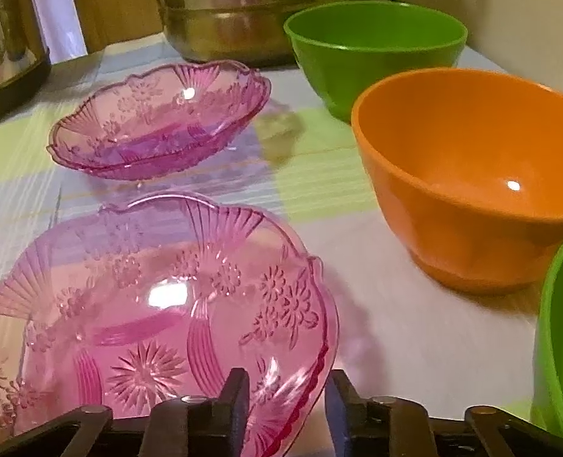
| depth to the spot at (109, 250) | 9.4in |
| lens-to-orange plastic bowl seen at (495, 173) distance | 10.4in |
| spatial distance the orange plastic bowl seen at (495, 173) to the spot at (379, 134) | 3.4in |
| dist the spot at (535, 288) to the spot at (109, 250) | 9.2in |
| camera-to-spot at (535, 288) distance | 8.7in |
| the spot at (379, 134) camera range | 9.3in |
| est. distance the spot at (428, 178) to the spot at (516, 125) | 2.7in |
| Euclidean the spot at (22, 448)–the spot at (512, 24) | 21.5in |
